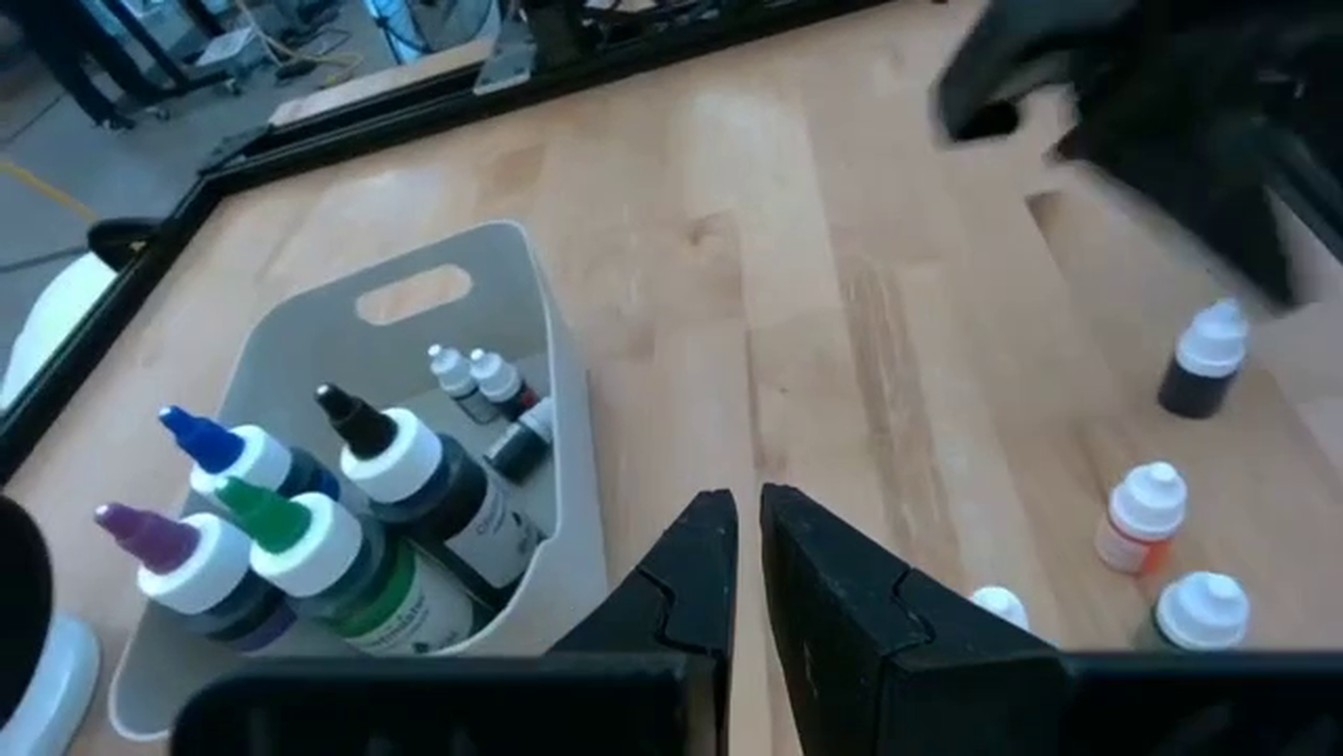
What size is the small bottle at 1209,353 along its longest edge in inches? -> 1.7 inches.
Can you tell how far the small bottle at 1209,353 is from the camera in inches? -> 8.7 inches.
